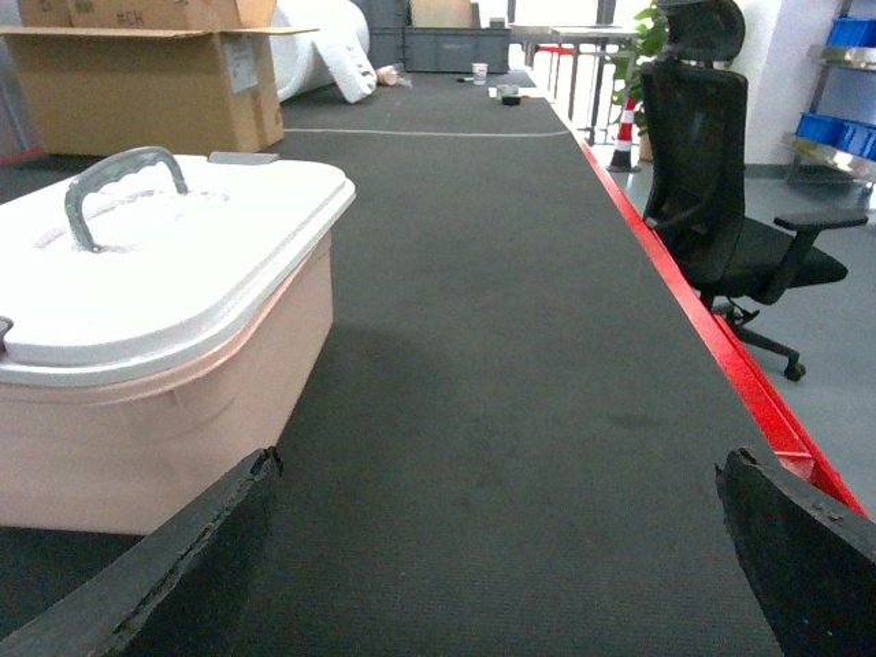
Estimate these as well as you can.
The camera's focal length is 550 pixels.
tool tip to the grey handle at <111, 170> (centimeters)	36
